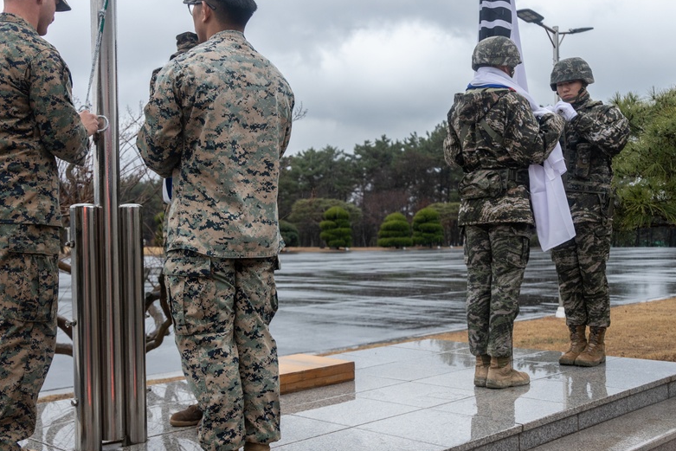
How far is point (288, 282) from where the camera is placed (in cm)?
2028

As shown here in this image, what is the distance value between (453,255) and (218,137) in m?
34.3

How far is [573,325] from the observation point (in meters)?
6.17

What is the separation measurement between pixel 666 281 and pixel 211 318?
17729 millimetres

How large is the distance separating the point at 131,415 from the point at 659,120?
470 centimetres

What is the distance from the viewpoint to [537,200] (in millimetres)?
5325

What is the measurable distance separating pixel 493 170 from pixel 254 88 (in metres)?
2.41

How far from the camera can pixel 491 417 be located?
4.41 meters

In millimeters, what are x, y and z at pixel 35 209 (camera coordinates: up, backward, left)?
(62, -3118, 1201)

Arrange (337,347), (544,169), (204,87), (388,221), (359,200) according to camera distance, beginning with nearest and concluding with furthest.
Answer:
(204,87), (544,169), (337,347), (388,221), (359,200)

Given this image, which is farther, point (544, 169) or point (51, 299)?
point (544, 169)

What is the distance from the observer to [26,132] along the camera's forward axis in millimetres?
3159

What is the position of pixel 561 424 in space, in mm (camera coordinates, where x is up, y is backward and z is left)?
(-1125, -4555, -1260)

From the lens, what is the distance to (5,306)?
120 inches

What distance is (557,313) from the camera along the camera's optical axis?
11666 mm

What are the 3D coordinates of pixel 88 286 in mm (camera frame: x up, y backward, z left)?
(-282, -3623, 1145)

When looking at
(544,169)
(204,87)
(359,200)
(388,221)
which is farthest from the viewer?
(359,200)

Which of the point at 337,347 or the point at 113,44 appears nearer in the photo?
the point at 113,44

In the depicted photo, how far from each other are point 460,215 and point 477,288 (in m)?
0.51

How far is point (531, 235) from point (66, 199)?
3.49 meters

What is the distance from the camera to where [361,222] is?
5804cm

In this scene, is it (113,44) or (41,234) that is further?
(113,44)

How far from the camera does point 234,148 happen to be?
3.13 m
